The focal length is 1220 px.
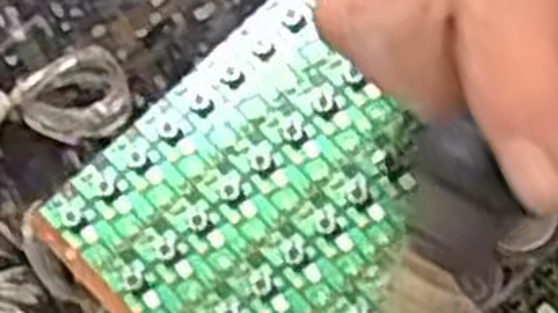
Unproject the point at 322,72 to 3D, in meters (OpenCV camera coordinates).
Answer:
(0.010, -0.020, 0.287)

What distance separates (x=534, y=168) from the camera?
176mm

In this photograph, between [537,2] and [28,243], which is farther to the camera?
[28,243]

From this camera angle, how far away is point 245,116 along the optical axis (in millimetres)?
287

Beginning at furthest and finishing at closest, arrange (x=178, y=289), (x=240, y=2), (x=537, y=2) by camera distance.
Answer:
(x=240, y=2)
(x=178, y=289)
(x=537, y=2)

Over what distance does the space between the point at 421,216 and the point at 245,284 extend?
8.7 cm

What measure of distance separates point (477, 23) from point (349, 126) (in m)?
0.11

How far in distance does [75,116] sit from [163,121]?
0.104 ft

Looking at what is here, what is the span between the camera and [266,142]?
28.4cm

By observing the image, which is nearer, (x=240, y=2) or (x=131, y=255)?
(x=131, y=255)

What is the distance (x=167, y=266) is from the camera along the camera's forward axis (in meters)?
0.28

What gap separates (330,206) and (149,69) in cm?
6.7

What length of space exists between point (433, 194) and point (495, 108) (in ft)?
0.07

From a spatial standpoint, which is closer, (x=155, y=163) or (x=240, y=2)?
(x=155, y=163)

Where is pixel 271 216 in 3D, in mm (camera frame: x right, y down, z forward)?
(-2, 14, 278)

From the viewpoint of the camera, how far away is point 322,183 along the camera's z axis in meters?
0.28

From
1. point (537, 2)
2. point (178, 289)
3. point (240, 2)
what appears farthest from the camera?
point (240, 2)

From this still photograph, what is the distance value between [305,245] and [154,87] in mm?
67

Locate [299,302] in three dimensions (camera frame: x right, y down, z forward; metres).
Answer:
(0.005, 0.032, 0.270)

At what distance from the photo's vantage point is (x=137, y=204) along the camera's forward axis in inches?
11.14

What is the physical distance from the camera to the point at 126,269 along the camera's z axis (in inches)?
10.95

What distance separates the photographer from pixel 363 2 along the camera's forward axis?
0.21 m

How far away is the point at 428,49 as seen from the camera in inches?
8.04
